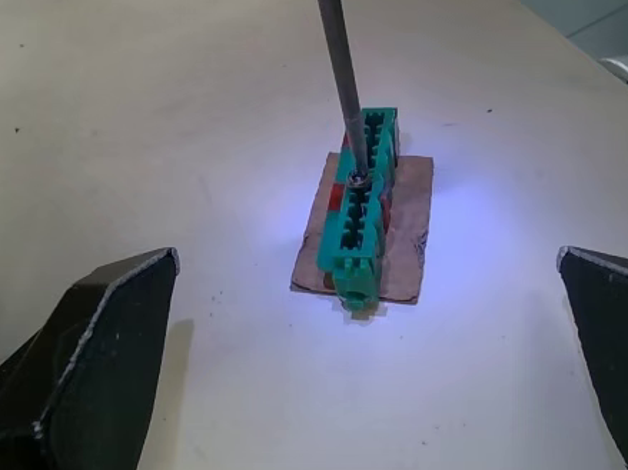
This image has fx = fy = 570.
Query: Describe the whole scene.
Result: A pale, slightly speckled surface fills most of the view, with a brown cardboard-like piece near the middle. On it is a teal-green plastic object with red parts, and a grey rod extends up from it past the top of the picture. Dark gripper fingers are visible at the left and right edges.
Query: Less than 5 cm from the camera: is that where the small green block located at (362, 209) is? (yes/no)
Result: no
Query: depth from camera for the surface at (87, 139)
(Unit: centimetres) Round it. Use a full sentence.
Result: The estimated depth of the surface at (87, 139) from the camera is 17 cm.
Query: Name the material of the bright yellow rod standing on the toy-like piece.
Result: The rod is grey, not yellow; its material is unclear.
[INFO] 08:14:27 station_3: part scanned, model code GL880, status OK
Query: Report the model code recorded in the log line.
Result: The model code is GL880.
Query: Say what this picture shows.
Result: A teal-green plastic piece with red parts sits on a brown cardboard-like square on a pale surface, with a thin grey rod rising from it.
